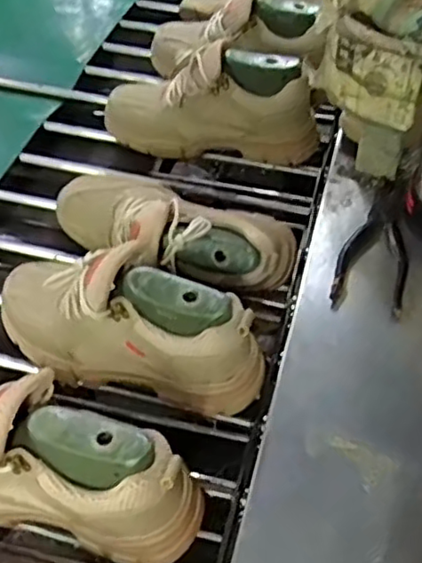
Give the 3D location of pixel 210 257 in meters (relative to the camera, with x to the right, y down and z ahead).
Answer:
(0.001, -0.024, 0.631)

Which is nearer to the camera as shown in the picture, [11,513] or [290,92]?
[11,513]

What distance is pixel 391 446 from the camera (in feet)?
1.822

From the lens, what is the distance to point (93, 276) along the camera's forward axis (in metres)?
0.566

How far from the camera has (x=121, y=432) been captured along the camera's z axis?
1.571ft

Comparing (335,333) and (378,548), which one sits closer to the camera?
(378,548)

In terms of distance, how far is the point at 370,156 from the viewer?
0.737 m

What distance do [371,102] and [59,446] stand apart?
426 mm

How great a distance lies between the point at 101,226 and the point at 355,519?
1.369ft

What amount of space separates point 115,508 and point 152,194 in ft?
1.192

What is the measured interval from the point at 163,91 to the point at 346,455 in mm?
504

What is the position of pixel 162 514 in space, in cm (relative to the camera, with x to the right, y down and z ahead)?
(-3.6, 17.9, 49.6)

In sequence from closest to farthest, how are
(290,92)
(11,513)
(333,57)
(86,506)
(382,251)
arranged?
(86,506) < (11,513) < (333,57) < (382,251) < (290,92)

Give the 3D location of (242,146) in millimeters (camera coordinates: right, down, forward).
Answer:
(42, -178, 818)

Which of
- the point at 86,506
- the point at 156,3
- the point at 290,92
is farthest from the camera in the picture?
the point at 156,3

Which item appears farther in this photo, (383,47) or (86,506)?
(383,47)

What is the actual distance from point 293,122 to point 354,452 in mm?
433

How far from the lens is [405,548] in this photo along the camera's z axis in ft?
1.636

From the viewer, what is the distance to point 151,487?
0.468 m

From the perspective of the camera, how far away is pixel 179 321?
554mm

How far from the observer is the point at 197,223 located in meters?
0.633

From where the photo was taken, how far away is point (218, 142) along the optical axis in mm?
824

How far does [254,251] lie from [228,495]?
0.233 metres
